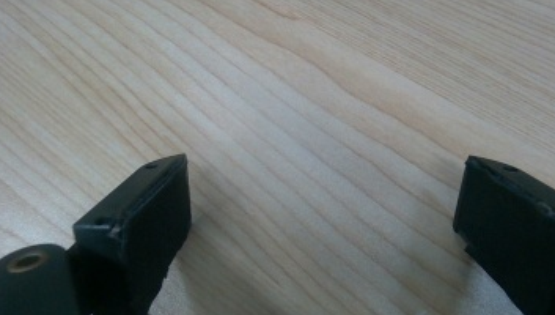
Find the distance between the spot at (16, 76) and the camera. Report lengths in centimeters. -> 13.8 centimetres
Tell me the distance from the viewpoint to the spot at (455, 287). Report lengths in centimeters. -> 9.8 centimetres
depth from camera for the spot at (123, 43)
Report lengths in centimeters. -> 14.3 centimetres
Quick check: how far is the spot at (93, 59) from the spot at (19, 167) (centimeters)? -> 5.0 centimetres
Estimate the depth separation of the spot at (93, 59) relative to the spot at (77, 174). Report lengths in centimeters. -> 2.1 centimetres
